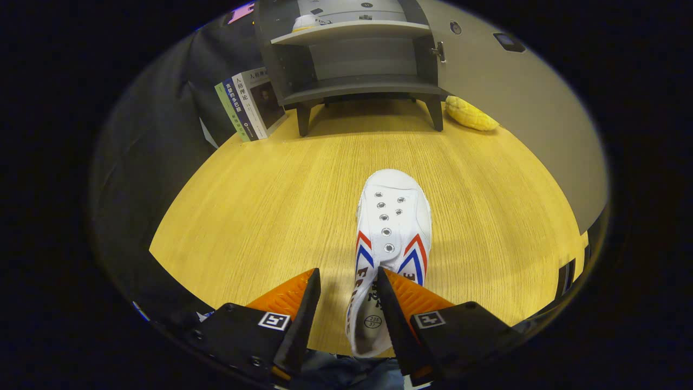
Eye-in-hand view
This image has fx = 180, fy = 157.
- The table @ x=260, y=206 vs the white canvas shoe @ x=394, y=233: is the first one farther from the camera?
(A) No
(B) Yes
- B
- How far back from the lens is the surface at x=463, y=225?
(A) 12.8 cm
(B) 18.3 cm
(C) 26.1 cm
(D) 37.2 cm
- B
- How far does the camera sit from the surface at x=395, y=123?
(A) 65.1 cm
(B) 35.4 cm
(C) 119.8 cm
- B
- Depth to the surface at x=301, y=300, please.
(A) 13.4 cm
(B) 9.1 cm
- B
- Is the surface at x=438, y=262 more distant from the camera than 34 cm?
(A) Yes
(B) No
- B
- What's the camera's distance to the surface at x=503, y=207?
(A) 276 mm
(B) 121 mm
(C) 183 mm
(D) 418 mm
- C
